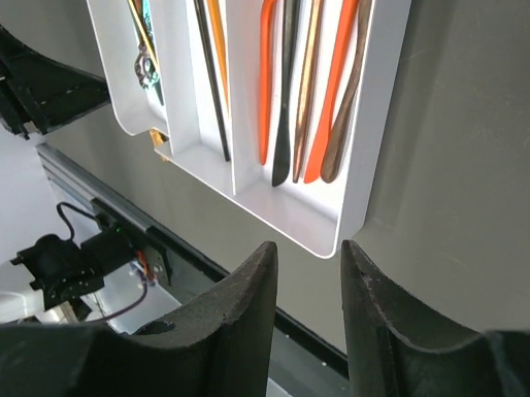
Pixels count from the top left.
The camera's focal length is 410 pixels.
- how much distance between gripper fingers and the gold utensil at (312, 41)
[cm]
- 14.5 centimetres
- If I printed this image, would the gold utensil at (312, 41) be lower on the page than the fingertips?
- no
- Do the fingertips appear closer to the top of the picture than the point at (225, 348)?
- yes
